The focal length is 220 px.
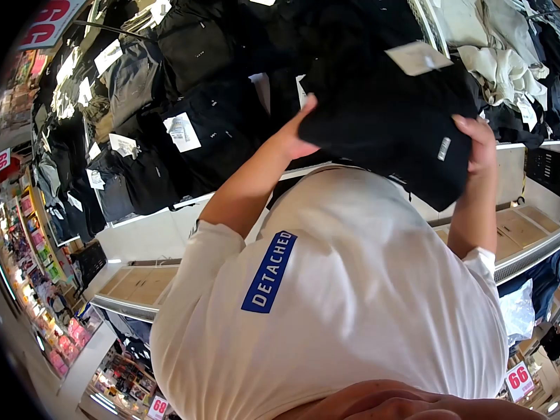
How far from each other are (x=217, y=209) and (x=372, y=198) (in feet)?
0.892

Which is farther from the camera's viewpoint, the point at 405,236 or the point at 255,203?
the point at 255,203

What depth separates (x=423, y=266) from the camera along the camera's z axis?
22.4 cm

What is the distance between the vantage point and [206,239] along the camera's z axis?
34.1cm

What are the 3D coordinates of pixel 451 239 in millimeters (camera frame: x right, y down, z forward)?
(337, 60, 326)

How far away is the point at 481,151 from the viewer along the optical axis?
0.193 meters

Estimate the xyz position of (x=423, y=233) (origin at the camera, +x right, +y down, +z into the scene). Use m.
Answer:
(0.211, 0.036, 0.269)

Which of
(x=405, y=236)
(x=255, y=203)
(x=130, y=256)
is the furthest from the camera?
(x=130, y=256)

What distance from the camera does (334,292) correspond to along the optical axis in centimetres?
21.1

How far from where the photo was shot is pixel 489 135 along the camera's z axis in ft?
0.568

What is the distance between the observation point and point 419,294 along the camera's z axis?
0.196 m

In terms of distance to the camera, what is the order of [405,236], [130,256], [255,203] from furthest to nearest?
1. [130,256]
2. [255,203]
3. [405,236]

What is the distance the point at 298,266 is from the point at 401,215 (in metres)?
0.190

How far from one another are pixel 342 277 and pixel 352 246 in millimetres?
54

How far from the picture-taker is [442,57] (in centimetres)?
19.2

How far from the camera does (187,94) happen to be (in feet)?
1.604

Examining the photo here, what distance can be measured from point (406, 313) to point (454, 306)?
0.065m

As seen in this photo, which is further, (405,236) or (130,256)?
(130,256)

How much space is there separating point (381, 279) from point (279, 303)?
0.401 ft

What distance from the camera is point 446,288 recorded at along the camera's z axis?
19.0 cm

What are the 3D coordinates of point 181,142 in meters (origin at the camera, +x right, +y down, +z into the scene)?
(-0.301, -0.197, 0.577)

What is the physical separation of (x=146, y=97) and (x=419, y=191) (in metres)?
0.765
